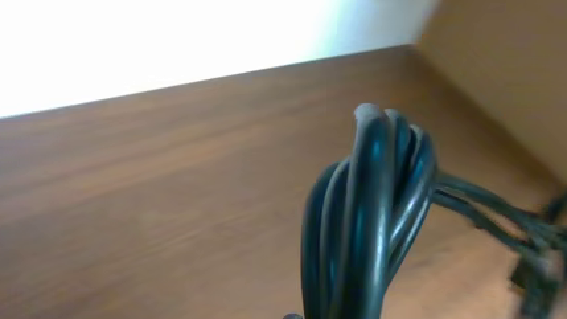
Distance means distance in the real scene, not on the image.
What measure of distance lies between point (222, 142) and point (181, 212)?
5.24 inches

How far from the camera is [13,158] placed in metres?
0.52

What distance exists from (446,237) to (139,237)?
1.337 ft

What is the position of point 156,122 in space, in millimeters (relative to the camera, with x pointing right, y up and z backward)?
(-168, 49, -608)

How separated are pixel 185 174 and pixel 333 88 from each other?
338 mm

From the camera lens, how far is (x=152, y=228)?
1.624ft

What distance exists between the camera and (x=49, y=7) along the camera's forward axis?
19.35 inches

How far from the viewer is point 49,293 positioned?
422 mm

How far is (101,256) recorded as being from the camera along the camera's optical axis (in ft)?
1.50

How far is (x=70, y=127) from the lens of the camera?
56.5 cm

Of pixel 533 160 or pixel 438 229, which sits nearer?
pixel 438 229

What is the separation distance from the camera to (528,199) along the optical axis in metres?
0.71

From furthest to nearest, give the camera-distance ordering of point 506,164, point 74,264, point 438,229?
point 506,164
point 438,229
point 74,264

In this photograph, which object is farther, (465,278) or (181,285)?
(465,278)

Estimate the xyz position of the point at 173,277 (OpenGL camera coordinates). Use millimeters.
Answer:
(-114, -124, -461)

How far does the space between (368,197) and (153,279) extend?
42.6cm

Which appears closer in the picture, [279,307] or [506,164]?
[279,307]

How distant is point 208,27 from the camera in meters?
0.63

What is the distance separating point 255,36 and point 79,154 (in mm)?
309

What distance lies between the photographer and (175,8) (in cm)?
57.4

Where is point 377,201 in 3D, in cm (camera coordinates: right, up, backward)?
(1.6, -0.7, -7.1)

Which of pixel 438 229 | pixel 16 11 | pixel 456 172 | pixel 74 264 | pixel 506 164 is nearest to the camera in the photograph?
pixel 74 264
